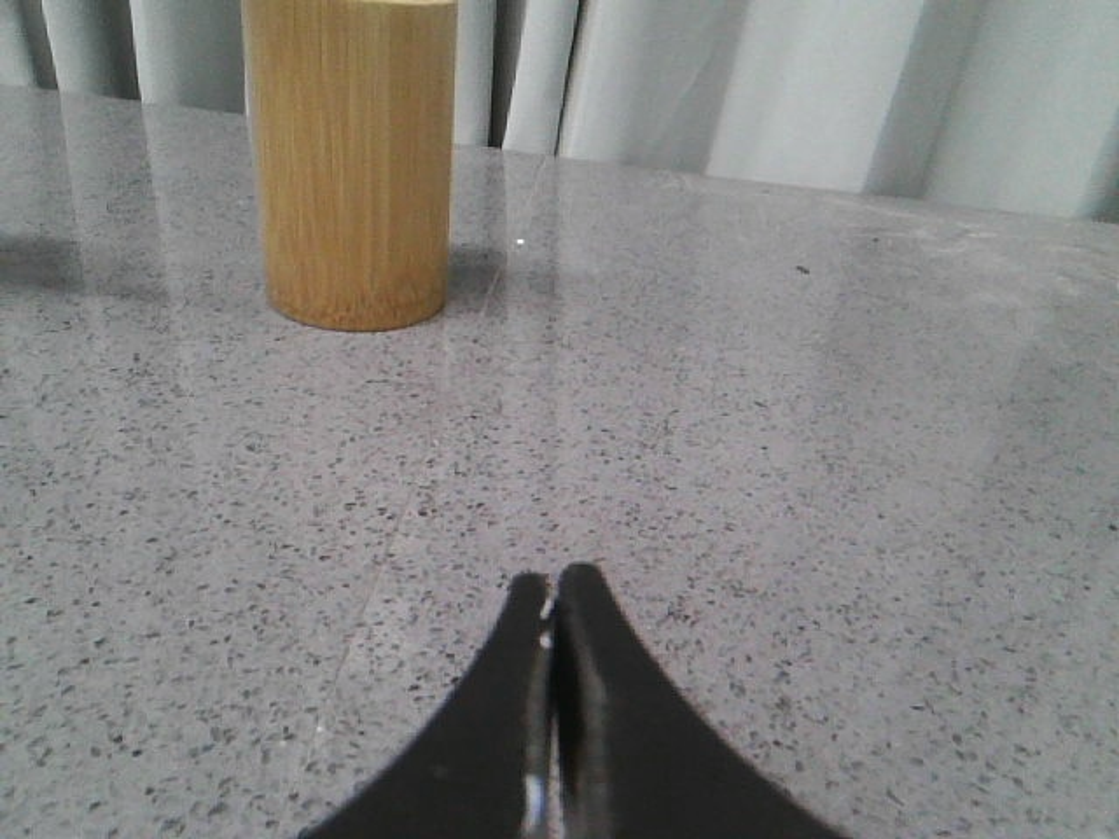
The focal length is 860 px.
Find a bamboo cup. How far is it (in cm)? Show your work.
Pixel: (352, 77)
Edges: (257, 165), (450, 165)
Size in the image = 450 − 257 = 193 px
Actual size ≈ 7.5 cm
Distance from the camera = focal length × actual size / size in the image = 860 × 7.5 / 193 = 33.4 cm
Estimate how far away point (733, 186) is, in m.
0.633
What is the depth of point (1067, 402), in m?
0.375
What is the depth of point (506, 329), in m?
0.382
